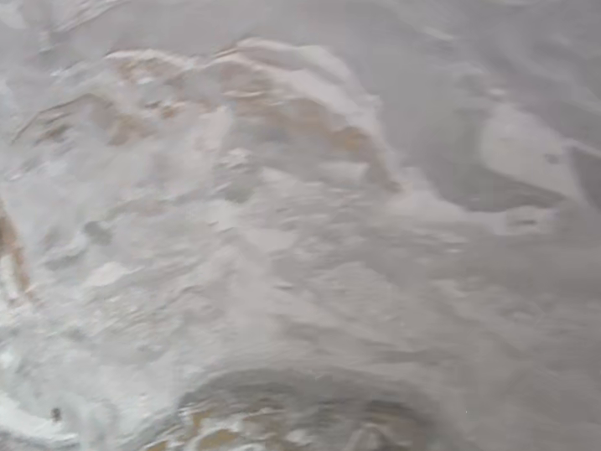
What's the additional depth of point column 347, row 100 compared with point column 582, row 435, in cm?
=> 4.0 cm, approximately.
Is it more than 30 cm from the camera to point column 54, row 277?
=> no
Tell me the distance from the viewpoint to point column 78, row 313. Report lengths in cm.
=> Around 21.2 cm.
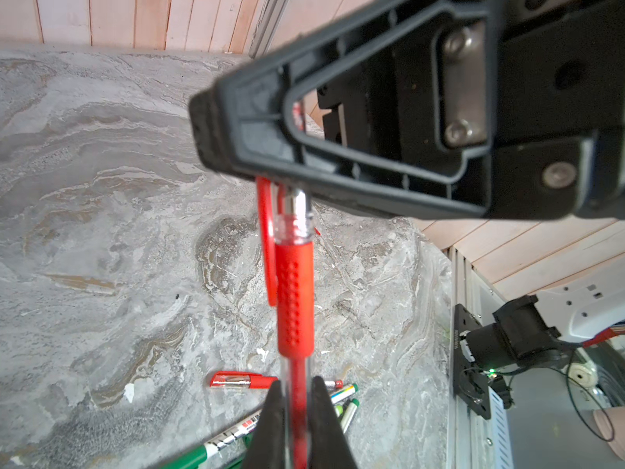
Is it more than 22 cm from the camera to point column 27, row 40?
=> yes
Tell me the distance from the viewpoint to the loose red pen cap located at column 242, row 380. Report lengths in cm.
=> Around 23.7 cm.
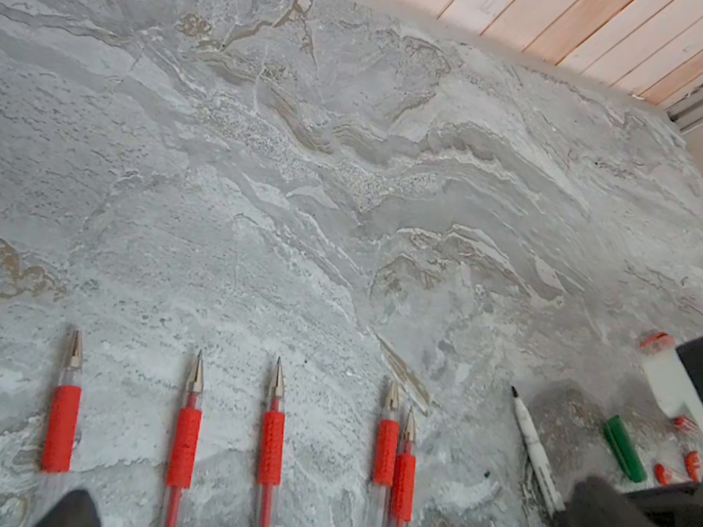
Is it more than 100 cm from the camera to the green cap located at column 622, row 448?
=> no
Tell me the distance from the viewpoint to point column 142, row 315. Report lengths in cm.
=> Around 27.2 cm.
